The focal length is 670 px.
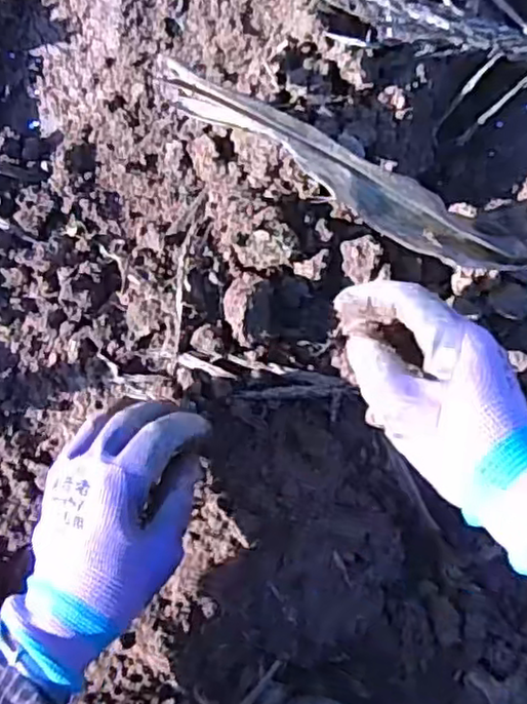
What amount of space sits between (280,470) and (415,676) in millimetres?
164

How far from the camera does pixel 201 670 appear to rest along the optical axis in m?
0.447

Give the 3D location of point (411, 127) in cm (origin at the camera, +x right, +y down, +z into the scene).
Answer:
(9.3, -14.8, 45.3)

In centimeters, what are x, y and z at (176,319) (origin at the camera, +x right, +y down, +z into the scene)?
(-6.2, -2.3, 45.6)

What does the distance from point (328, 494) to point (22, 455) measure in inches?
8.75

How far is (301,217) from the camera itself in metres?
0.458

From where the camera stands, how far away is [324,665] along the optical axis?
0.473m

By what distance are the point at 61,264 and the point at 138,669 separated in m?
0.283

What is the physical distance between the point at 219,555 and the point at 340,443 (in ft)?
0.363

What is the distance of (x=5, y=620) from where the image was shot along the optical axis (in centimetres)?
34.7

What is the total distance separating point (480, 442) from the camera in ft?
1.090

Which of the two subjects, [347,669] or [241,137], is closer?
[241,137]

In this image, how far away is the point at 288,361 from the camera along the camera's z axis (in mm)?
470

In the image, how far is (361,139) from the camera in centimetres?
43.2

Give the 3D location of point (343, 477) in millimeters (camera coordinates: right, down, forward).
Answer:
(49, 83, 479)

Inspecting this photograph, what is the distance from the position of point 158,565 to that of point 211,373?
5.55 inches

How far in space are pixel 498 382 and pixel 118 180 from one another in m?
0.292

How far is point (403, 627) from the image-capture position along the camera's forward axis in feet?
1.609

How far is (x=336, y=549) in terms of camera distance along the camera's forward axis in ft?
1.536
